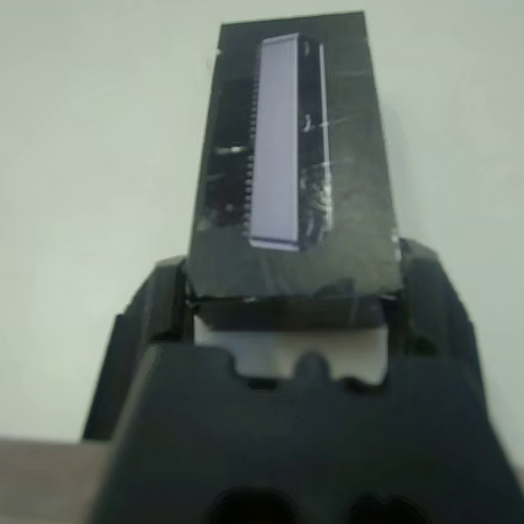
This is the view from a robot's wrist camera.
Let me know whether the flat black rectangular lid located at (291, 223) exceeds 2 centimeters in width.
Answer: Yes
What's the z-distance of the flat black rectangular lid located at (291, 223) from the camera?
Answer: 9 centimeters
